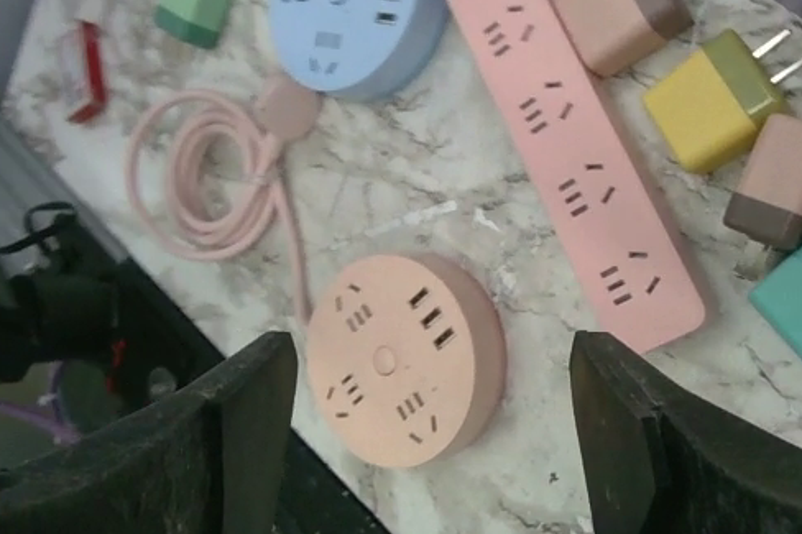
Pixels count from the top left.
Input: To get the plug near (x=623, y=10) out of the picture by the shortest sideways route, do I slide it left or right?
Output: Right.
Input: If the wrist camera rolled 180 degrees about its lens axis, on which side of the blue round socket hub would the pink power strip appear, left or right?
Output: Left.
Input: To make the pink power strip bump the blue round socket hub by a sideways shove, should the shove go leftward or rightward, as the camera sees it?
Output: Leftward.
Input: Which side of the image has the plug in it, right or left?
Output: Right.
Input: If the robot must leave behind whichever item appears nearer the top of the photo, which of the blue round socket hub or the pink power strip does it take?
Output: The pink power strip.
